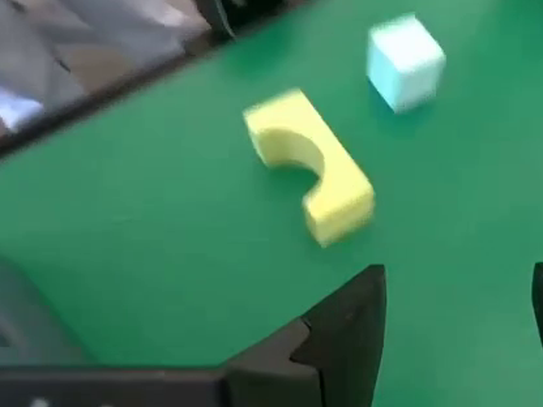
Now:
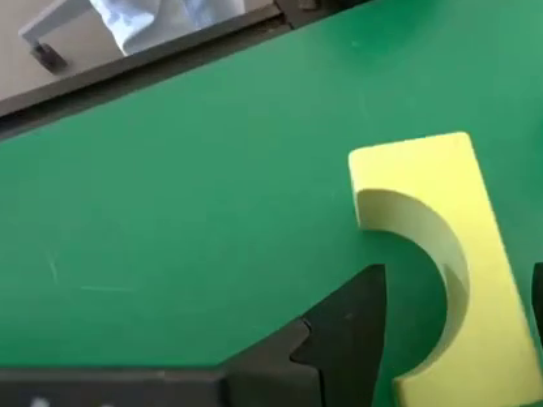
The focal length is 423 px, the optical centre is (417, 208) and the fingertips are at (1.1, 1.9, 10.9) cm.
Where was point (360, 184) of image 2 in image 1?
[256, 127]
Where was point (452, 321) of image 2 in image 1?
[321, 180]
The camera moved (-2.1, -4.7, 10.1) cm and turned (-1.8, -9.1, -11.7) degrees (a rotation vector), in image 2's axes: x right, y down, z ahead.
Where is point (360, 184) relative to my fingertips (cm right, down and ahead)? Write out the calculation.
Same point in image 1: (256, 127)
Lens distortion: small
With the camera's turn undone = (256, 127) rotated by (1.8, 9.1, 11.7) degrees = (348, 94)
Disparity in y = 94 - 184 = -90 px
Pixels from centre = 94 - 208 = -114 px
Depth = (focal length * move down - pixels from centre * move ahead) / disparity = (423 * (-4.7) - (-114) * 10.1) / (-90) = (-1988.1 - (-1151.4)) / (-90) = -836.7 / (-90) = 9.3 cm
Right of the camera = (x - centre x) * depth / focal length = (360 - 417) * 9.3 / 423 = -1.3 cm
Down from the camera = (y - centre y) * depth / focal length = (184 - 208) * 9.3 / 423 = -0.5 cm
From the fingertips = (right, down, depth) - fingertips = (-1.3, -0.5, 9.3) - (1.1, 1.9, 10.9) = (-2.4, -2.4, -1.6) cm
Would closing now pinch that exact spot? no
